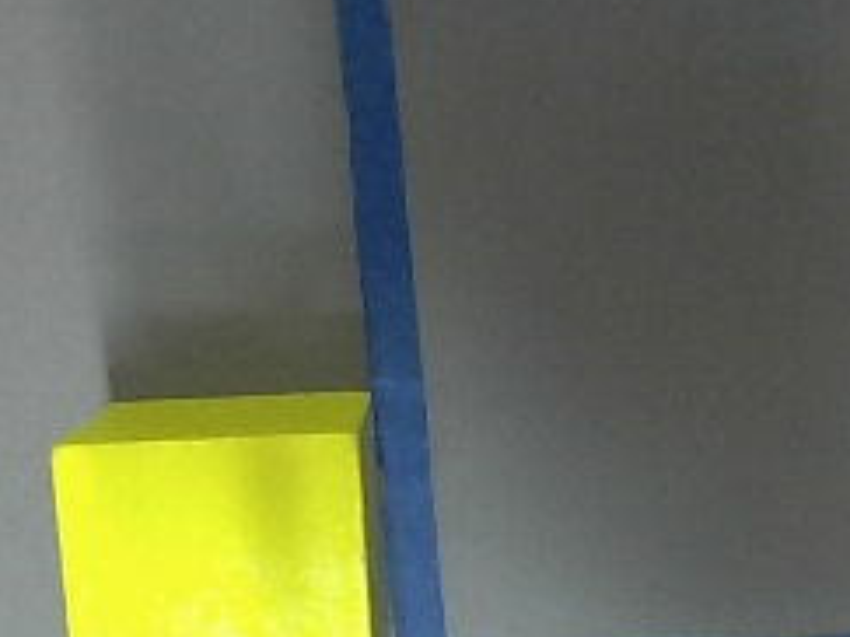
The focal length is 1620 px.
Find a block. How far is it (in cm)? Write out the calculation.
Location: (215, 530)
Edges: (65, 576), (369, 562)
Size in pixels = sqrt((369 - 65)^2 + (576 - 562)^2) = 304 px
Actual size ≈ 4.9 cm
Distance = focal length * actual size / size in pixels = 1620 * 4.9 / 304 = 26.1 cm
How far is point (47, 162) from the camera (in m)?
0.299
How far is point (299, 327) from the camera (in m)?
0.307
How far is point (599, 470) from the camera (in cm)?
31.5
